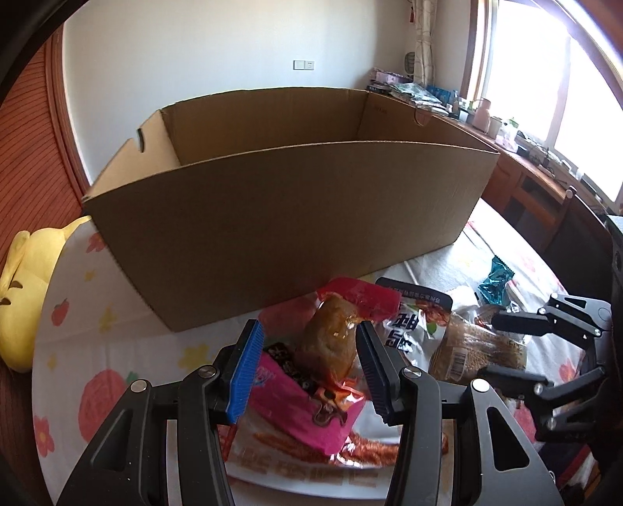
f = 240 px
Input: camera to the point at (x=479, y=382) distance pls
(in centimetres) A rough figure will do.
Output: Estimated at 6 cm.
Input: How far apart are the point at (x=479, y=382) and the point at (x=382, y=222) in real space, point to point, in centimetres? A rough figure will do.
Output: Best guess: 11 cm.
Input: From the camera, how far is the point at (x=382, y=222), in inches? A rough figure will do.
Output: 6 in from the camera.
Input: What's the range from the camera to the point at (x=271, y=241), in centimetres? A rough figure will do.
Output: The depth is 13 cm.
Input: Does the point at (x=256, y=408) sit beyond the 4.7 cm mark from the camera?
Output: yes
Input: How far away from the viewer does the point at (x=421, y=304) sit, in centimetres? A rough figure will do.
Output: The camera is 15 cm from the point at (x=421, y=304).
